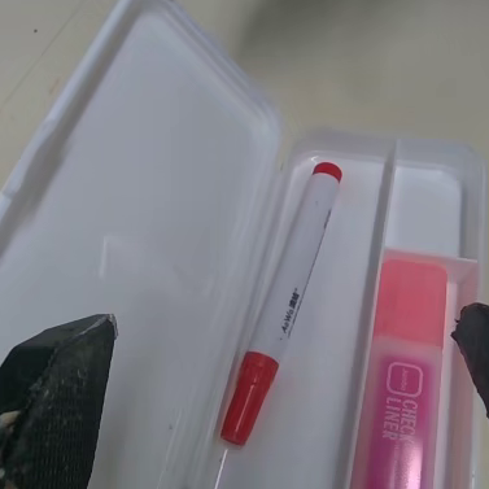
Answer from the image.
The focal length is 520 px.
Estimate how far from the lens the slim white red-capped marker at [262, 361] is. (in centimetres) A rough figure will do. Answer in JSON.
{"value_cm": 19}

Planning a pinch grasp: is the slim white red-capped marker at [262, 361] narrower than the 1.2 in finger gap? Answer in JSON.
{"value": true}

